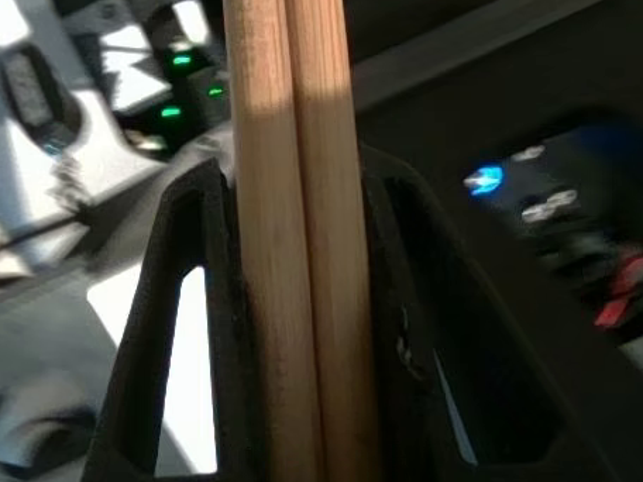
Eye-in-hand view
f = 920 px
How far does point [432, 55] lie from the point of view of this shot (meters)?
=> 0.379 metres.
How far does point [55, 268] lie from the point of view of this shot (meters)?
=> 0.360 metres.
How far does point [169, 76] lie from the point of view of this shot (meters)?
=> 0.688 metres.
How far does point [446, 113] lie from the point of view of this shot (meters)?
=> 0.349 metres.
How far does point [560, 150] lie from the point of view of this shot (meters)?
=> 0.349 metres.
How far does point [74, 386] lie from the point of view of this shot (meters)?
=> 0.380 metres.
